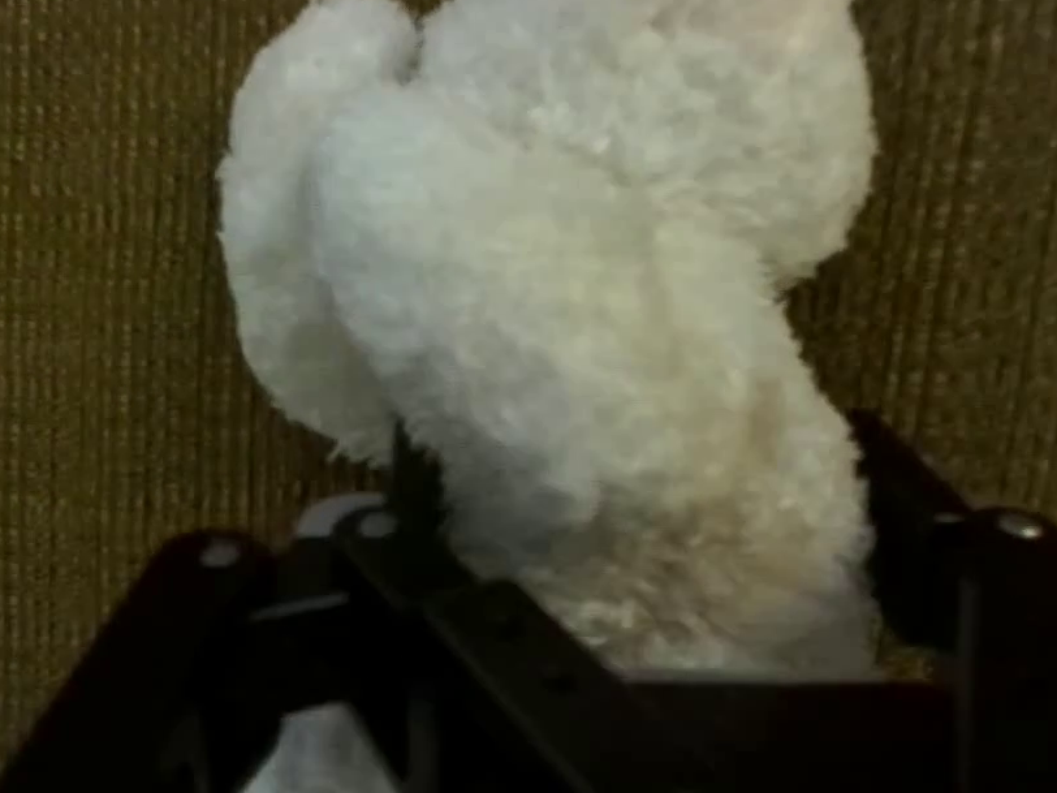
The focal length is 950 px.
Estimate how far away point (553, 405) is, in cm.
11.2
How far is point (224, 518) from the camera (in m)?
0.19
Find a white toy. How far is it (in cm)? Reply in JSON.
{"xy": [548, 317], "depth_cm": 11.3}
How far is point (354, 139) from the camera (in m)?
0.12
